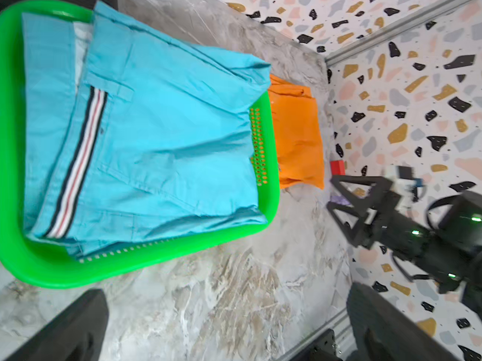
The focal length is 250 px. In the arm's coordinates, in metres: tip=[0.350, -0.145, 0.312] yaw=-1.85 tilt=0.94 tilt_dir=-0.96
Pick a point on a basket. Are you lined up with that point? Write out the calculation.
Basket: at (39, 263)
Where the gripper would land if lowered vertically: (93, 241)
Offset right in the picture ≈ -0.042 m
Offset up in the picture ≈ -0.015 m
Picture right, in the arm's axes = (cos(yaw), sin(yaw)) = (cos(-1.85), sin(-1.85)) = (-0.276, -0.961)
Picture up, in the arm's axes = (-sin(yaw), cos(yaw)) = (0.961, -0.276)
Move = offset right × picture right + offset up × picture up = -0.042 × (-0.276, -0.961) + (-0.015) × (0.961, -0.276) = (-0.003, 0.045) m
Goal = tip + move = (0.350, -0.145) + (-0.003, 0.045) = (0.347, -0.100) m
Length of the move = √((-0.003)² + 0.045²) = 0.045 m
Lined up (within 0.02 m)? 0.045 ≥ 0.02, so no
